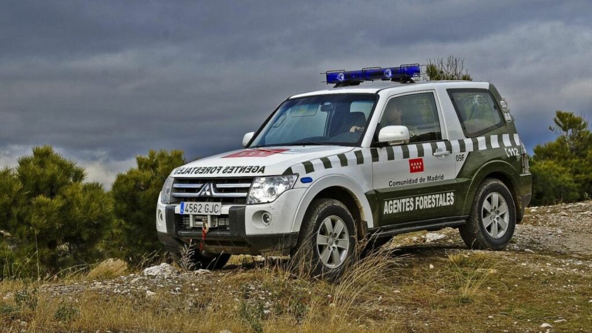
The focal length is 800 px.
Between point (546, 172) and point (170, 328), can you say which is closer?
point (170, 328)

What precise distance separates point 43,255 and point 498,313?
11303 millimetres

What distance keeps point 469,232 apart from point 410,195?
1488 millimetres

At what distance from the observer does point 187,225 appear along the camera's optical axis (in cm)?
845

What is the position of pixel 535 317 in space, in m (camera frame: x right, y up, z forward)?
(2.22, -1.39, 7.40)

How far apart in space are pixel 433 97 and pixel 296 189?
2.90 metres

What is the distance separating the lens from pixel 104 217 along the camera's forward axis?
55.7 feet

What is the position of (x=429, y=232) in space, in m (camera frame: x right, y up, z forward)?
(2.31, -1.14, 13.77)

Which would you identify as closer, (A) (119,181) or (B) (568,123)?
(A) (119,181)

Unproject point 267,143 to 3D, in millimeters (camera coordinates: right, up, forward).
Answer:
(-340, 278, 9508)

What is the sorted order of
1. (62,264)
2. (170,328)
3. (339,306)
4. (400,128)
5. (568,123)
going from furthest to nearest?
(568,123), (62,264), (400,128), (339,306), (170,328)

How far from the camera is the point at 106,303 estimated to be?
22.5 ft

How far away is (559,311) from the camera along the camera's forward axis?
25.1 ft

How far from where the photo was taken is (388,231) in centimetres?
898

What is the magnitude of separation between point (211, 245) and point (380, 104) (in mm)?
2503

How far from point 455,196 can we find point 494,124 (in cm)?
148

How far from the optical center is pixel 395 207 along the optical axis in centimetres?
901

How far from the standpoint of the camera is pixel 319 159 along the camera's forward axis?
8.20m

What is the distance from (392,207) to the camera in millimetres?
8984

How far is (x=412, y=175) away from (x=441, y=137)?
34.4 inches

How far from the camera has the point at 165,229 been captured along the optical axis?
8648 mm

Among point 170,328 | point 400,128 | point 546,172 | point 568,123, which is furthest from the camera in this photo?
point 568,123

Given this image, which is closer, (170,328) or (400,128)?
(170,328)
